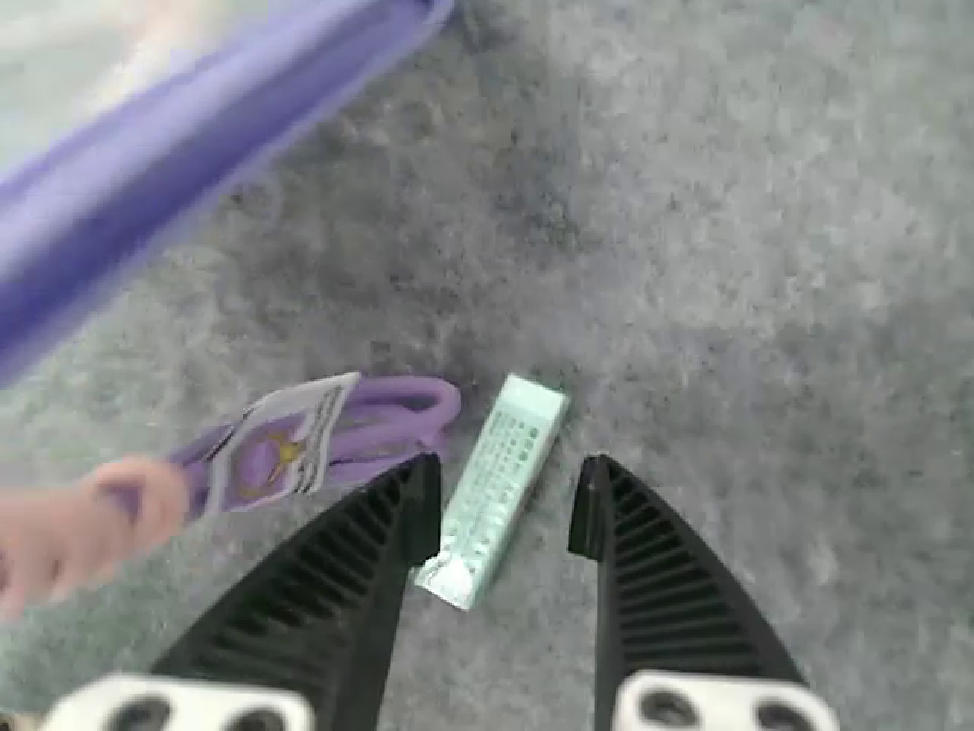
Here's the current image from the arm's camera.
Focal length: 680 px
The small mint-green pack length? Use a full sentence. At its longest, the small mint-green pack measures roughly 0.06m.
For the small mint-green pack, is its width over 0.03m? No.
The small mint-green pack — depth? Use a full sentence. The range from the camera to the small mint-green pack is 0.17m.
